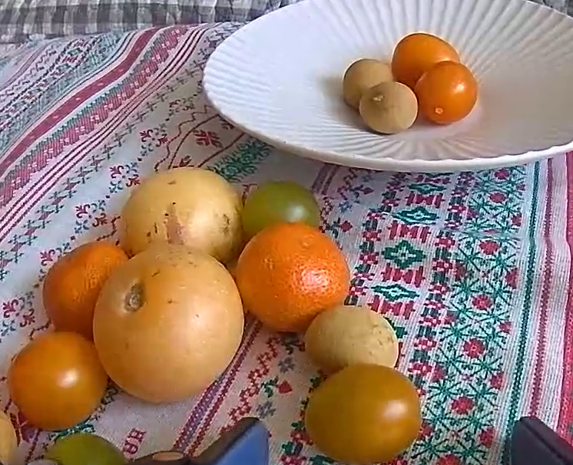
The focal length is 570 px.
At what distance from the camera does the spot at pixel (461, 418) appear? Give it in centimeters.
about 15.8 centimetres
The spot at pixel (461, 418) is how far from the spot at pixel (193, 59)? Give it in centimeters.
about 29.9 centimetres
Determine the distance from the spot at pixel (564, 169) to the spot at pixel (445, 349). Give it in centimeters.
about 11.8 centimetres
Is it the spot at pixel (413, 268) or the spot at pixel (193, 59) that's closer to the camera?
the spot at pixel (413, 268)
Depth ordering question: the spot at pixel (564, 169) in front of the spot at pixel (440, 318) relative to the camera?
no
